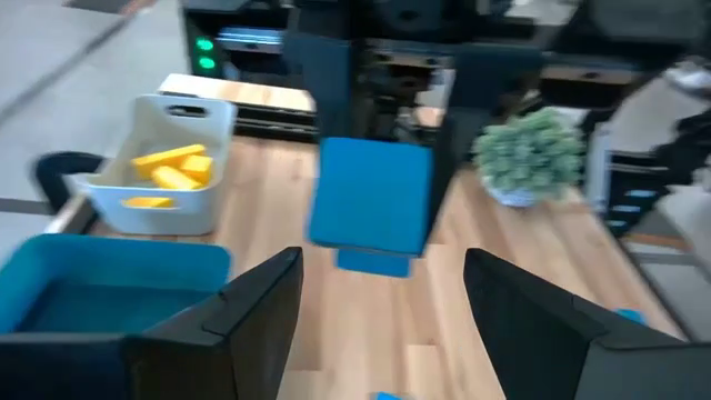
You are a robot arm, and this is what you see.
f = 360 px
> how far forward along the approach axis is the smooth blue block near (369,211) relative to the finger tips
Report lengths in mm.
29
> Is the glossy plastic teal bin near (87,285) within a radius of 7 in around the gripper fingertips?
No
